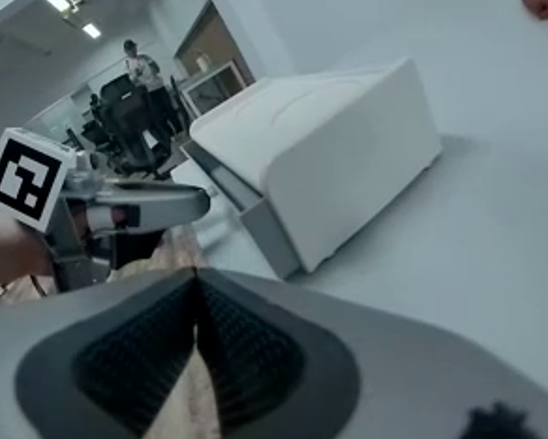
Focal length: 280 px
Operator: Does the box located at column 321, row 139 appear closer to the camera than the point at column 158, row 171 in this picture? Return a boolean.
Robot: true
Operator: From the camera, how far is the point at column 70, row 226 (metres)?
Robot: 0.185 m
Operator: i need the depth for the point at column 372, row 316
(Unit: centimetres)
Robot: 8.3 cm
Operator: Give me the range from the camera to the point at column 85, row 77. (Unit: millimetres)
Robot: 3617 mm
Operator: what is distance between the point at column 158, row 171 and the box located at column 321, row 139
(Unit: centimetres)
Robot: 264.2 cm
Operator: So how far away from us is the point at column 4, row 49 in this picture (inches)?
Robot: 106.9 in
